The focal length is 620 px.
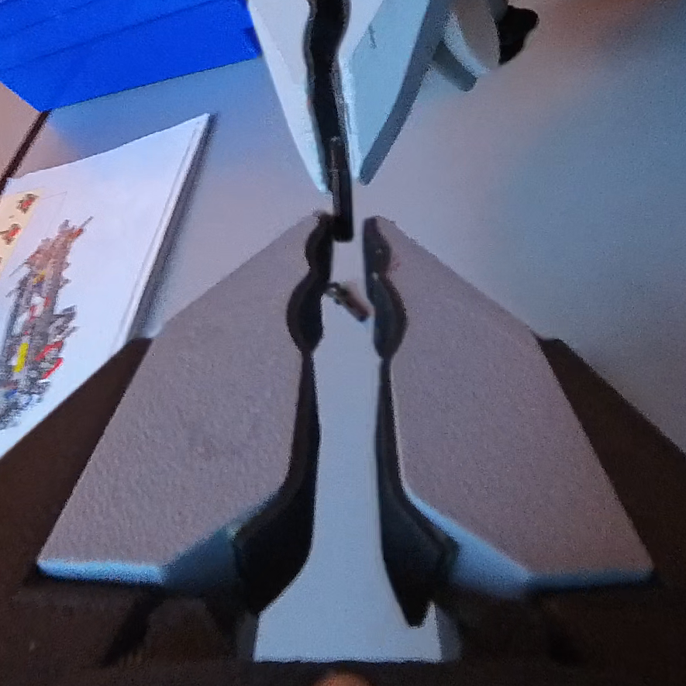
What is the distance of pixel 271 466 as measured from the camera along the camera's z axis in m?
0.077

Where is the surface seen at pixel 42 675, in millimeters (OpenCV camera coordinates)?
(-27, 29, 60)

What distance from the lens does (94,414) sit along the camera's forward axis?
8.4 cm

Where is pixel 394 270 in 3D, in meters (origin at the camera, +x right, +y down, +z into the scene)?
(0.009, -0.014, 0.110)

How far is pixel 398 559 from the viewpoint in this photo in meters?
0.078

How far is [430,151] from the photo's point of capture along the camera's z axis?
29.4 cm

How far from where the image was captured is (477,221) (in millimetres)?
259

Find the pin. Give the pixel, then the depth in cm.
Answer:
[342, 201], 13.8 cm

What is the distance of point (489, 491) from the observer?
74 mm

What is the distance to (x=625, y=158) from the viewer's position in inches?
9.43

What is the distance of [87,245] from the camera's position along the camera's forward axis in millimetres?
388
